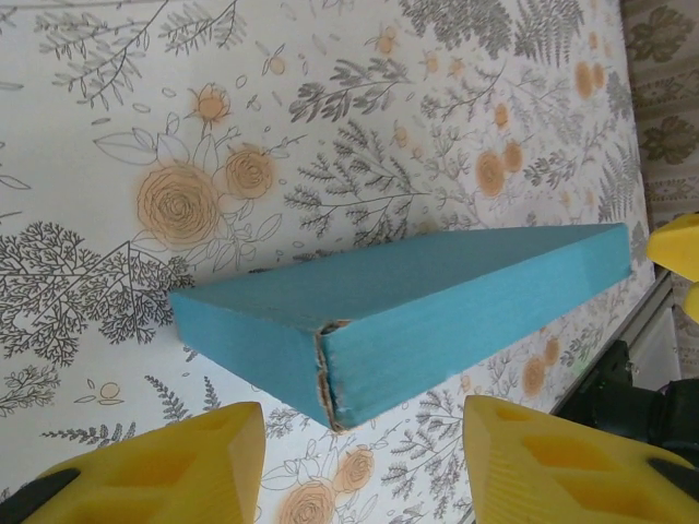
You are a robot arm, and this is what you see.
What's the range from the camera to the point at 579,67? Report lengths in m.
0.466 m
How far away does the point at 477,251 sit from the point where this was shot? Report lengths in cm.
19.3 cm
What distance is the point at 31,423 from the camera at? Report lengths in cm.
17.3 cm
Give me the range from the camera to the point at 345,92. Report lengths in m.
0.270 m
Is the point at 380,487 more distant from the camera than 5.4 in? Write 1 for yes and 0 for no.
1
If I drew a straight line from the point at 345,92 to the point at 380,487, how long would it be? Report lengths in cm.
26.6 cm
